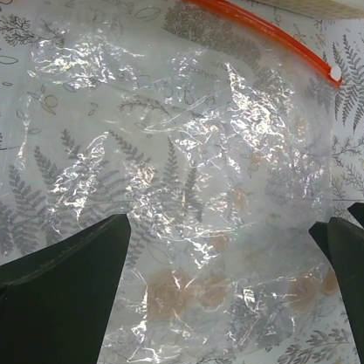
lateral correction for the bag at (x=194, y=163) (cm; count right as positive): -2.8
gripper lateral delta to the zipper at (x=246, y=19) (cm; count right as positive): +1.3
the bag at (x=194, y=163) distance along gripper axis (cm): 10.3
